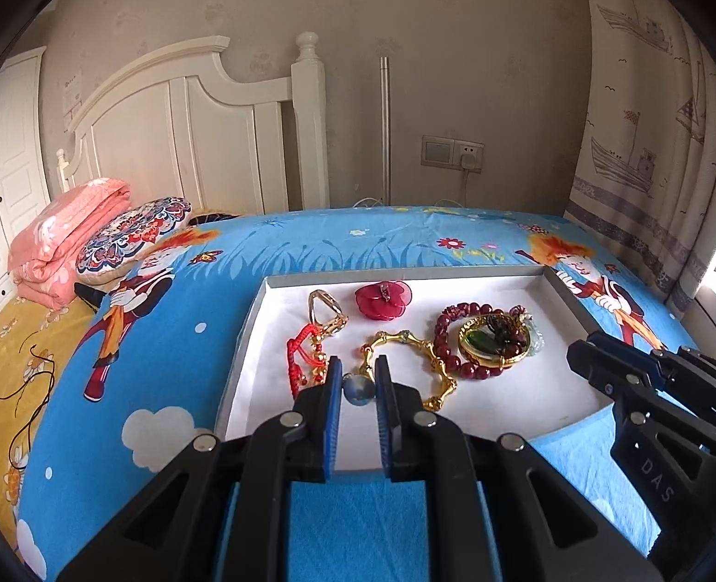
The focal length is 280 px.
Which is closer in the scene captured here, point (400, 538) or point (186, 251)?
point (400, 538)

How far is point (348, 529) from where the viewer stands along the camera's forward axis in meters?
0.111

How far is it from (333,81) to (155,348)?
0.743 m

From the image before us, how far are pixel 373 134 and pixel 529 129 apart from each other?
445 mm

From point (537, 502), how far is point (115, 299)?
422mm

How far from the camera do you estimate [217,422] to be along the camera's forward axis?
0.424 feet

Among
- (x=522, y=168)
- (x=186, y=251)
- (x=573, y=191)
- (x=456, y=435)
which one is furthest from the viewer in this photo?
(x=522, y=168)

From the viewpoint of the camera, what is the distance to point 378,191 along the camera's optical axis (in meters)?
0.739

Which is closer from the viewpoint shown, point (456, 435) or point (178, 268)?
point (456, 435)

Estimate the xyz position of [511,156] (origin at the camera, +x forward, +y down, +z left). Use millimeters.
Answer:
(650, -380, -428)

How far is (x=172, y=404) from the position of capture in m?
0.169

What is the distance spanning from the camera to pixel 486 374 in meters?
0.181

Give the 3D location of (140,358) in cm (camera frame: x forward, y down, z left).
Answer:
(20.2, 6.1, 20.2)

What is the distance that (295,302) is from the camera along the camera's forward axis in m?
0.248

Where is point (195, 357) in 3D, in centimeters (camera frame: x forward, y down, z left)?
(20.9, 5.6, 13.8)

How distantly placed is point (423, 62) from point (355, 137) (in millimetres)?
290

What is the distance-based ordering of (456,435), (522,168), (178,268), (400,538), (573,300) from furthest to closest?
(522,168) → (178,268) → (573,300) → (400,538) → (456,435)

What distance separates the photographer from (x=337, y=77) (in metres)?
0.603

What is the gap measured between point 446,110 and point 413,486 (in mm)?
789

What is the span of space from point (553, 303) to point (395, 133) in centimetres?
62.3

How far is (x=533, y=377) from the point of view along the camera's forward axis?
0.181 m

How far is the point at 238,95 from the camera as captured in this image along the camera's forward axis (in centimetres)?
60.7

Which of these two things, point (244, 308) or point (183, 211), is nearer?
point (244, 308)
